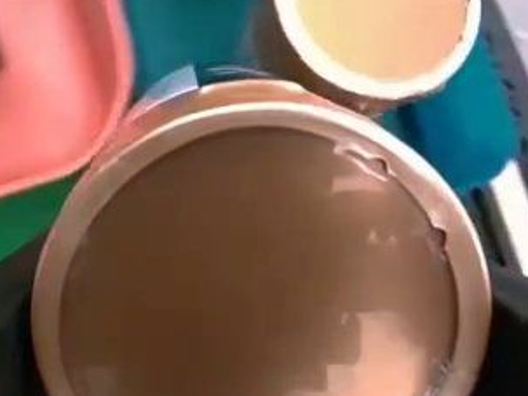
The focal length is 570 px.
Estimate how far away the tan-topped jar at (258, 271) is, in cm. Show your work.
Real size ≈ 5.7 cm
Endpoints: (39, 271), (485, 271)
Size in pixels = 485 - 39 = 446 px
Depth = focal length × real size / size in pixels = 570 × 5.7 / 446 = 7.3 cm
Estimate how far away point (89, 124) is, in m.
0.253
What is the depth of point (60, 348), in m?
0.074
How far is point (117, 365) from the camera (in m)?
0.075
